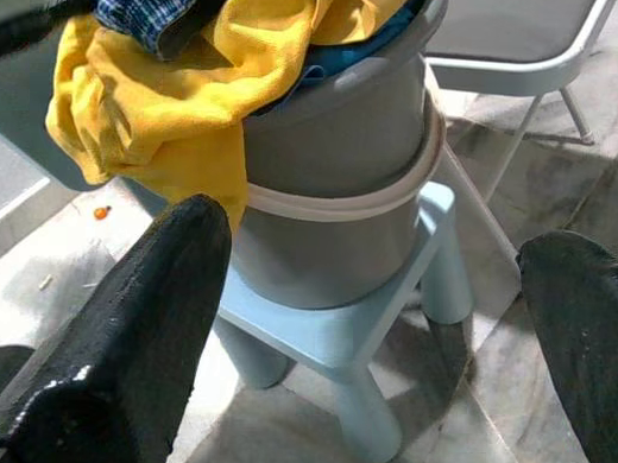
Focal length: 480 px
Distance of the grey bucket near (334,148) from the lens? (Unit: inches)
14.0
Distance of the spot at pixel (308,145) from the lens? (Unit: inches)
13.5
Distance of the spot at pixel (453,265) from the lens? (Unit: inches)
28.1
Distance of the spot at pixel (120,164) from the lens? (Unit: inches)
11.8
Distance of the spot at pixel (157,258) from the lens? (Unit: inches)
2.9
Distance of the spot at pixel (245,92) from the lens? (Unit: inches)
11.3
